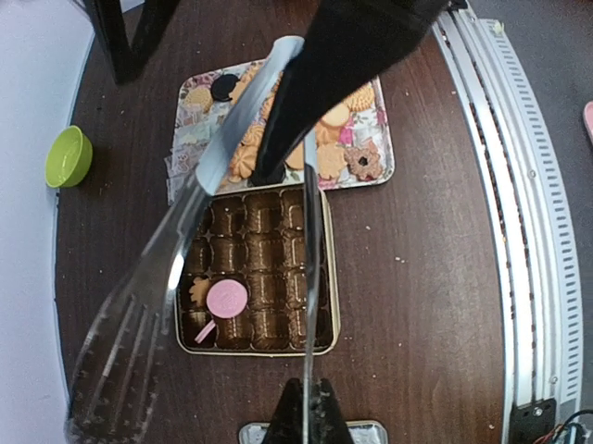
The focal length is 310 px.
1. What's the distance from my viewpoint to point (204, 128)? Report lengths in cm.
approximately 40.8cm
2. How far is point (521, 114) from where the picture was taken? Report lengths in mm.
approximately 345mm
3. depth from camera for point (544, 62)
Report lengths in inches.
approximately 13.6in
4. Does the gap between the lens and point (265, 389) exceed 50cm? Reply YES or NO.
NO
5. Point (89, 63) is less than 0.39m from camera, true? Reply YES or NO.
NO
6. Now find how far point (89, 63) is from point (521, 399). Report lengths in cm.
approximately 100.1cm
